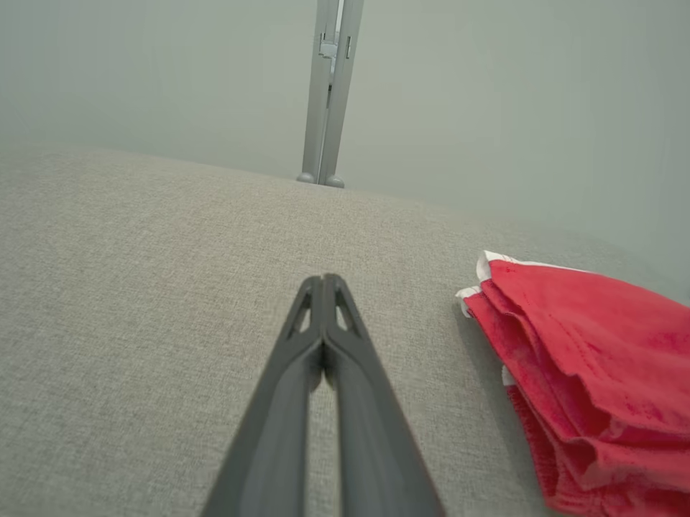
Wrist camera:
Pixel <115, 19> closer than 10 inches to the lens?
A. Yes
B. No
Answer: B. No
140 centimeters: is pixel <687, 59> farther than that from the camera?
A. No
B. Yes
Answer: A. No
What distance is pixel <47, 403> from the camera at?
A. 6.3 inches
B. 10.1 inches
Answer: A. 6.3 inches
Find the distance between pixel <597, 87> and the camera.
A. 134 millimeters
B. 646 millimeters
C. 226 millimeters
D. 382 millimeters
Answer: B. 646 millimeters
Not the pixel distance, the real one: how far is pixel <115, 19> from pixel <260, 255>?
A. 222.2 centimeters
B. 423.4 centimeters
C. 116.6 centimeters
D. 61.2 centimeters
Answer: D. 61.2 centimeters
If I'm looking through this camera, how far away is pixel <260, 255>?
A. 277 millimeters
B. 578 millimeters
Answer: A. 277 millimeters
